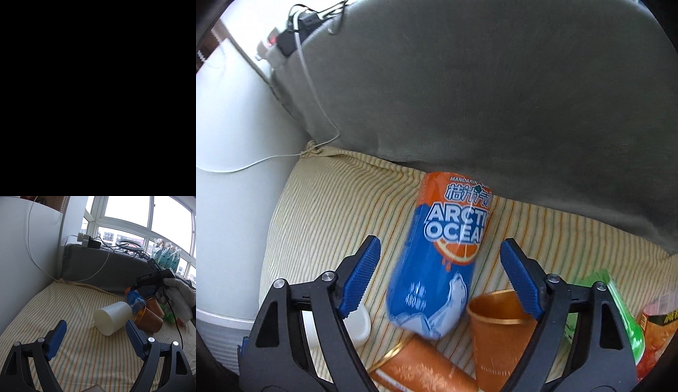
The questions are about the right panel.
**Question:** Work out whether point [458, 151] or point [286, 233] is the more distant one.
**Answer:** point [286, 233]

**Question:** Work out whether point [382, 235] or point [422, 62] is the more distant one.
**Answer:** point [382, 235]

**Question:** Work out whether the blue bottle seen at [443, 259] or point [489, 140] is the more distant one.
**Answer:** point [489, 140]

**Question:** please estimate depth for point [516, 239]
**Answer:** 16.7 cm

